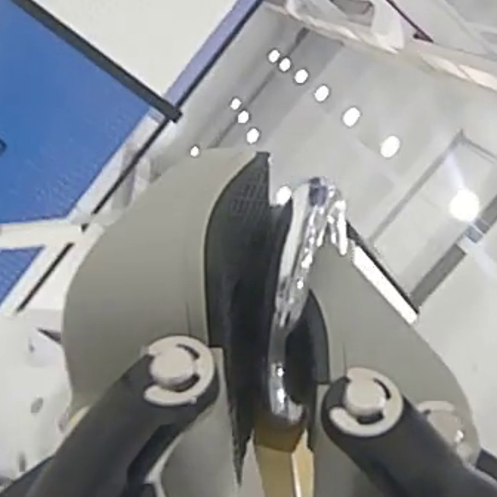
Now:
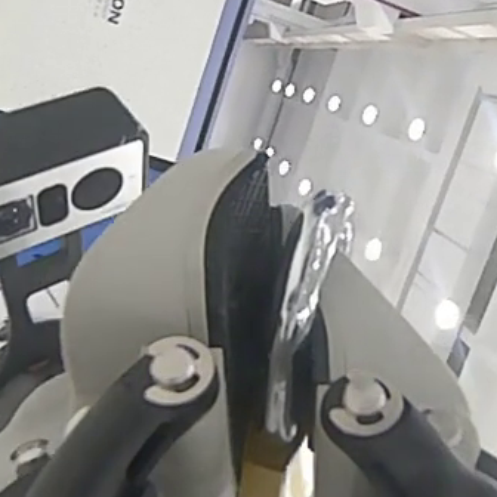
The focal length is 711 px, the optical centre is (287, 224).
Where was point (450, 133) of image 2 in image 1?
[419, 162]
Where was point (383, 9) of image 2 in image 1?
[401, 23]
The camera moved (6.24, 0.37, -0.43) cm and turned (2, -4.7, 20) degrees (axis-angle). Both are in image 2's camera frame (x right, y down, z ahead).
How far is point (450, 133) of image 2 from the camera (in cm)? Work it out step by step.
Match in image 1: (419, 162)
Lens distortion: small
Corrected for the turn = (419, 162) rotated by (-2, 4.7, -20) degrees = (453, 133)
Disparity in x = 453 - 450 = 3 px, too small to triangulate
Depth ≈ 797.5 cm
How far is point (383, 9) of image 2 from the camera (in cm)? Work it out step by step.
Match in image 1: (401, 23)
Lens distortion: small
Corrected for the turn = (401, 23) rotated by (-2, 4.7, -20) degrees = (387, 10)
Disparity in x = 387 - 383 = 4 px, too small to triangulate
Depth ≈ 811.8 cm
